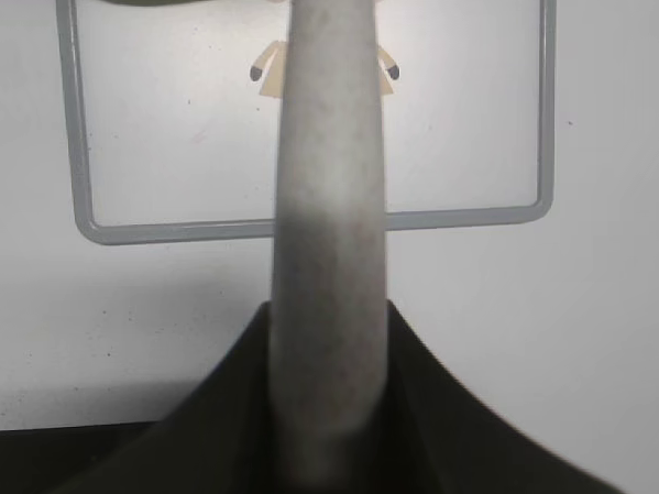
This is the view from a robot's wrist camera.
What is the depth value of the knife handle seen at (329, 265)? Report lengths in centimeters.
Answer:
8.4 cm
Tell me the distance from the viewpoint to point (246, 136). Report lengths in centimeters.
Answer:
24.3 cm
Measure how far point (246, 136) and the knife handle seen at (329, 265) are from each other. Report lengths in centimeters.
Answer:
17.2 cm
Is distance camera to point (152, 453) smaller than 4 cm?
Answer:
no
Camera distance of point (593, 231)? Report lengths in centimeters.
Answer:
26.7 cm
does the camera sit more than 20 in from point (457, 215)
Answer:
no
